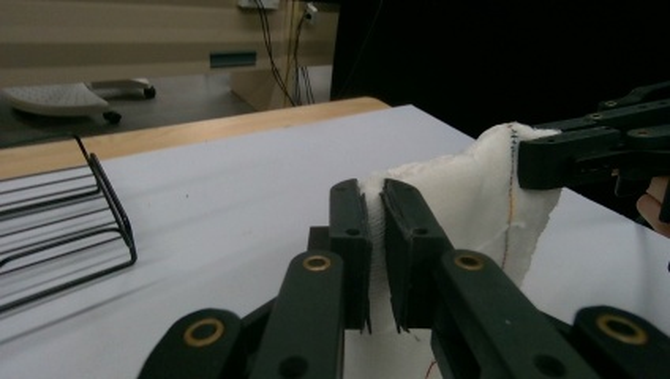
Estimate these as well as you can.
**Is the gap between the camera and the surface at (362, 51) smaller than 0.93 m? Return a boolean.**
False

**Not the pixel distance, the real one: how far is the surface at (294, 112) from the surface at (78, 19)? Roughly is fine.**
About 1.00 m

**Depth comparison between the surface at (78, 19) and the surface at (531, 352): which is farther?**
The surface at (78, 19)

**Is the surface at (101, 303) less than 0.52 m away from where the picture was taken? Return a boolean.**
True

